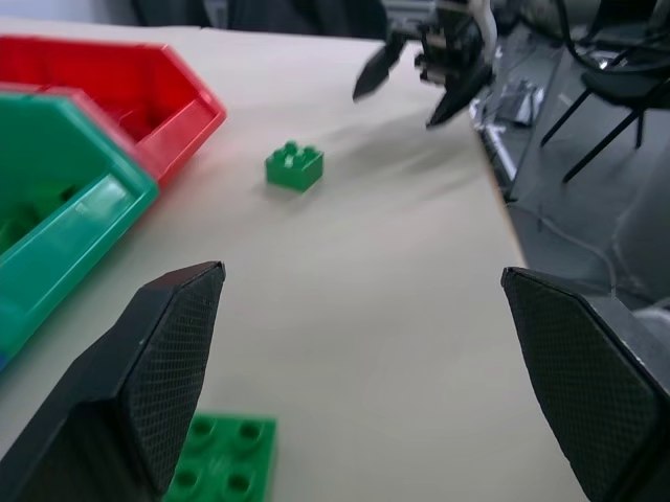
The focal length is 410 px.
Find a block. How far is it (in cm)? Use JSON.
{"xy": [294, 167], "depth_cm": 29.6}
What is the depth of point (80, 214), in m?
0.202
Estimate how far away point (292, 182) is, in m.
0.301
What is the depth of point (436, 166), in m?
0.330
